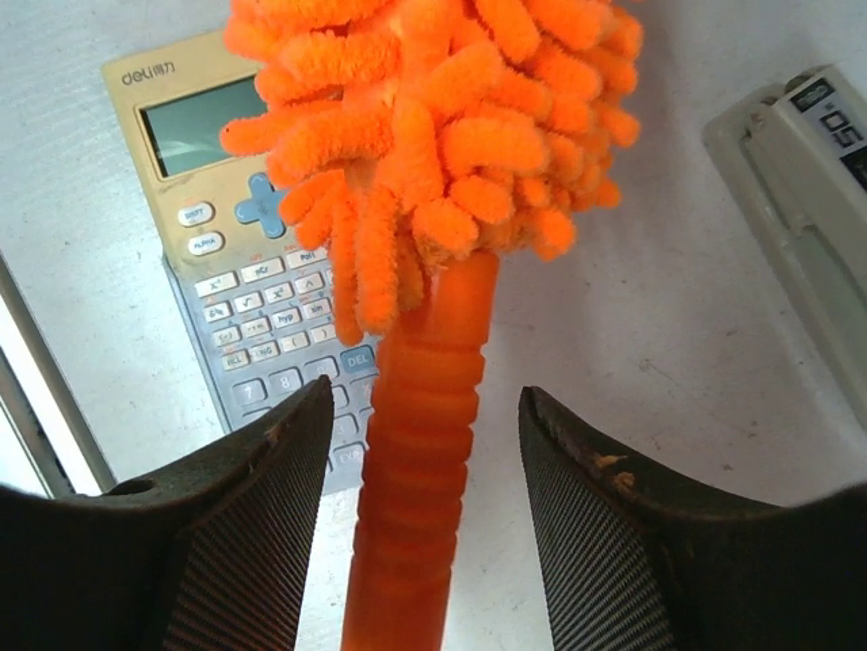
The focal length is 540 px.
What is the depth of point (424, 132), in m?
0.102
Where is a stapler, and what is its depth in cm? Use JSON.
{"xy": [787, 148], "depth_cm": 16.4}
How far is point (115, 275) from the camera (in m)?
0.192
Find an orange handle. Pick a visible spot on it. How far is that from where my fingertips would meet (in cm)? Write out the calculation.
Where the fingertips would meet: pixel (426, 394), depth ≈ 14.9 cm
Orange handle: pixel (431, 362), depth ≈ 11.5 cm
Forward = object depth − fingertip depth = 11.5 − 14.9 = -3.4 cm
Right of the fingertips ≈ 0.1 cm
Down from the fingertips ≈ -1.1 cm
Total distance = √(forward² + right² + down²) = √((-3.4)² + 0.1² + (-1.1)²) = 3.6 cm
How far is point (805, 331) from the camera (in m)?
0.207
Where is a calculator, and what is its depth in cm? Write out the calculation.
Position in the image: (251, 292)
Edge pixels: (175, 44), (338, 489)
Span in pixels = √((338 − 175)² + (489 − 44)²) = 474 px
Physical span ≈ 15.7 cm
Depth = focal length × physical span ÷ span in pixels = 540 × 15.7 ÷ 474 = 17.9 cm
